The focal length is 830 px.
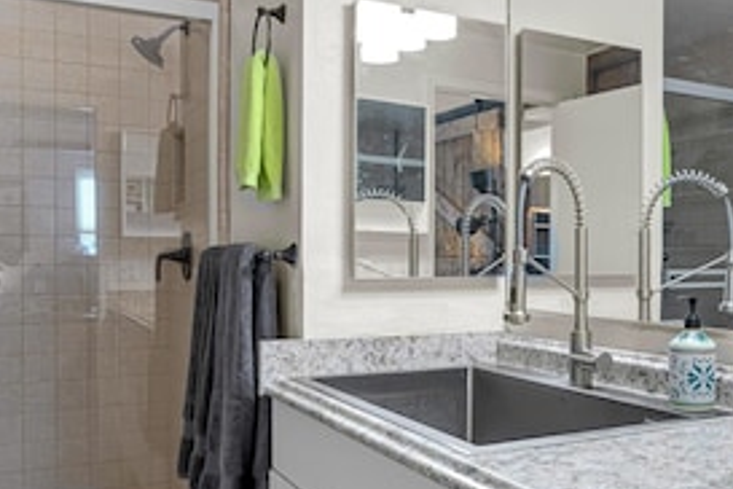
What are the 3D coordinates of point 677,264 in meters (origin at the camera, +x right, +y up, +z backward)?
(0.65, -0.04, -1.64)

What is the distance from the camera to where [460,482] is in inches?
40.2

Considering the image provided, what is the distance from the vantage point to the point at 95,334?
2.95 m

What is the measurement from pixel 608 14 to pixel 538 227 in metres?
0.54

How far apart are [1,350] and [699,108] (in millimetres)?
2258

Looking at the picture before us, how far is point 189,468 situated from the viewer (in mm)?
2315

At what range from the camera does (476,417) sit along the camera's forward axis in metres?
1.99

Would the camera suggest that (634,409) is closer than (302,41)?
Yes

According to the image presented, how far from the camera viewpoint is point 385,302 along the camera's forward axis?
209 centimetres

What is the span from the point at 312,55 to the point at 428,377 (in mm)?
817

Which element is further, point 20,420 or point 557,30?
point 20,420

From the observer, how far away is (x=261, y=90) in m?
2.13

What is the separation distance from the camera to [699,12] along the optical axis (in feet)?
5.25

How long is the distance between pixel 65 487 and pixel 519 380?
5.81 ft

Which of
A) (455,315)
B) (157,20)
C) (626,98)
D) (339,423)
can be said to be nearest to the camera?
(339,423)

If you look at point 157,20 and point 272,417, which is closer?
point 272,417

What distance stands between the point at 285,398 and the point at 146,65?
154 cm

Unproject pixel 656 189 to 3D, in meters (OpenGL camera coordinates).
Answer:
(0.63, 0.12, -1.71)

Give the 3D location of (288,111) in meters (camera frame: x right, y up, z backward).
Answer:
(-0.18, 0.33, -2.13)

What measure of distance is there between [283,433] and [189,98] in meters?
1.39

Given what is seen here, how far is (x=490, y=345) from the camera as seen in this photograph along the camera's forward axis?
84.5 inches

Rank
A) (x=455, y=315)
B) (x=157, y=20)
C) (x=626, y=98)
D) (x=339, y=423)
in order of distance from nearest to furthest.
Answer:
(x=339, y=423) → (x=626, y=98) → (x=455, y=315) → (x=157, y=20)

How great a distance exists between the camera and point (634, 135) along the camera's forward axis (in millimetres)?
1792
